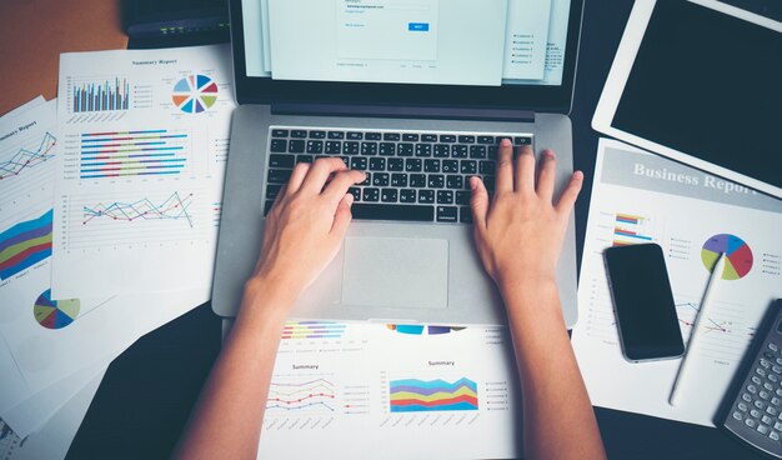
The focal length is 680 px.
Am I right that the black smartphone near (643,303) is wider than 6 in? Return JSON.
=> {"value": false}
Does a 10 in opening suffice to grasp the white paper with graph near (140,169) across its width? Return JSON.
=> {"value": true}
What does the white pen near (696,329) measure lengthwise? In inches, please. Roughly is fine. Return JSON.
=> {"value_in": 6}
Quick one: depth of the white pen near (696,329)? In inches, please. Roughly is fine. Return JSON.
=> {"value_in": 27}
